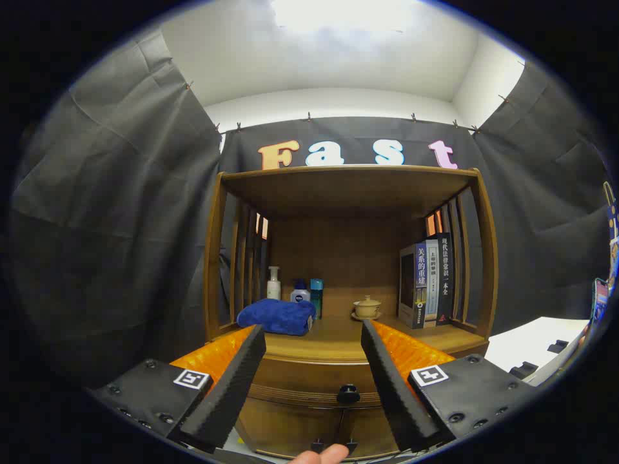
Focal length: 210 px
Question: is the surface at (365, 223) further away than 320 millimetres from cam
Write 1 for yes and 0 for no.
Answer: 1

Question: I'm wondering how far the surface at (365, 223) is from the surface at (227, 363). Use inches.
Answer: Somewhere around 29.4 inches.

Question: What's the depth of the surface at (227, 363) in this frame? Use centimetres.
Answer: It's roughly 8.2 centimetres from the lens.

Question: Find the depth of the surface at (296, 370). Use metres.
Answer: Somewhere near 0.326 metres.

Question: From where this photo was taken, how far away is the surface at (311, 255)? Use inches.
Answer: 30.6 inches.

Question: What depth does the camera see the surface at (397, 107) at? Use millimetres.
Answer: 1208 millimetres.

